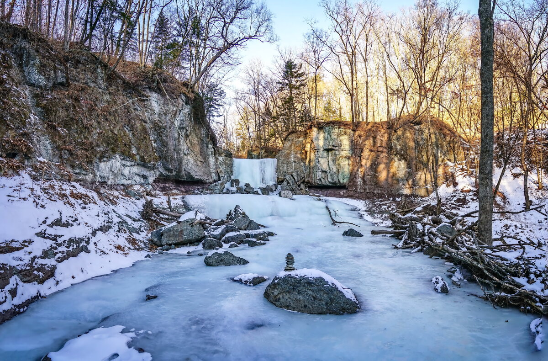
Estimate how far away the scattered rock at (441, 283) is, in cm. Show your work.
Opposite edges: (439, 276), (439, 292)
Real size ≈ 28.1 cm
Size in pixels = 292 − 276 = 16 px
Focal length ≈ 270 px
Depth = focal length × real size / size in pixels = 270 × 28.1 / 16 = 474.2 cm
